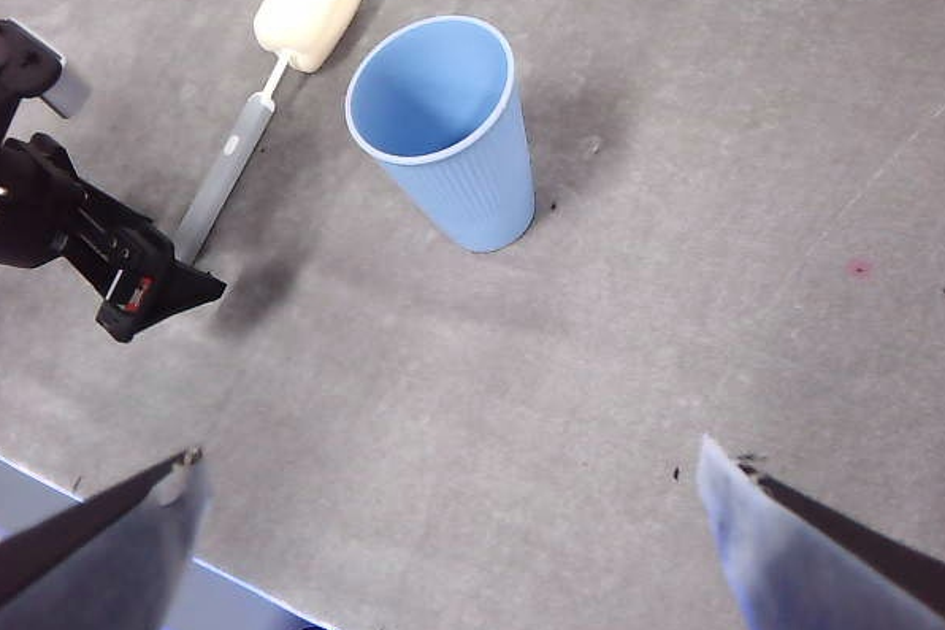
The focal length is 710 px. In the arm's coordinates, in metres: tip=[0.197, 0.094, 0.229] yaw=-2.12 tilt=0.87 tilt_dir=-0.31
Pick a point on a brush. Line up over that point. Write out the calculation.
Brush: pixel (237, 148)
Where the gripper would land: (587, 602)
Error right in the image ≈ -0.213 m
Error up in the image ≈ 0.293 m
Image right, in the arm's axes = (cos(yaw), sin(yaw)) = (cos(-2.12), sin(-2.12)) = (-0.522, -0.853)
Image up, in the arm's axes = (-sin(yaw), cos(yaw)) = (0.853, -0.522)
Move = error right × image right + error up × image up = -0.213 × (-0.522, -0.853) + 0.293 × (0.853, -0.522) = (0.361, 0.029) m
Goal = tip + move = (0.197, 0.094) + (0.361, 0.029) = (0.558, 0.123) m
Distance to move = √(0.361² + 0.029²) = 0.362 m
Lined up before the move (within 0.02 m)? 0.362 ≥ 0.02, so no
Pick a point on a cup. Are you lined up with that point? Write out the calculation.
Cup: pixel (449, 126)
Where the gripper would land: (587, 602)
Error right in the image ≈ -0.054 m
Error up in the image ≈ 0.247 m
Image right, in the arm's axes = (cos(yaw), sin(yaw)) = (cos(-2.12), sin(-2.12)) = (-0.522, -0.853)
Image up, in the arm's axes = (-sin(yaw), cos(yaw)) = (0.853, -0.522)
Move = error right × image right + error up × image up = -0.054 × (-0.522, -0.853) + 0.247 × (0.853, -0.522) = (0.239, -0.083) m
Goal = tip + move = (0.197, 0.094) + (0.239, -0.083) = (0.436, 0.011) m
Distance to move = √(0.239² + (-0.083)²) = 0.253 m
Lined up (within 0.02 m)? 0.253 ≥ 0.02, so no
